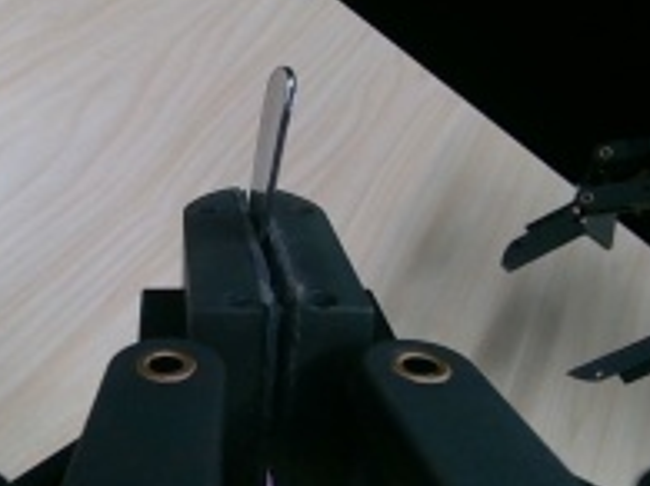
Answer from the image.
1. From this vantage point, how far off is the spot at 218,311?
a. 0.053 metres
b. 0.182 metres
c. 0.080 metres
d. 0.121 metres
c
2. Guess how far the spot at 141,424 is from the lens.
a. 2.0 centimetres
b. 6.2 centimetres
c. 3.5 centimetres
b
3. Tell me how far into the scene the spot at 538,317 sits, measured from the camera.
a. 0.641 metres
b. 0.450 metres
b
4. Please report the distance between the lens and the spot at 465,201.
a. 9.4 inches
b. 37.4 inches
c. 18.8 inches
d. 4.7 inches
c
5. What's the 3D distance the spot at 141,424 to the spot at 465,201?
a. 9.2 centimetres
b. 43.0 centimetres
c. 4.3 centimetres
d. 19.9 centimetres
b
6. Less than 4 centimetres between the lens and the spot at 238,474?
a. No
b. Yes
a
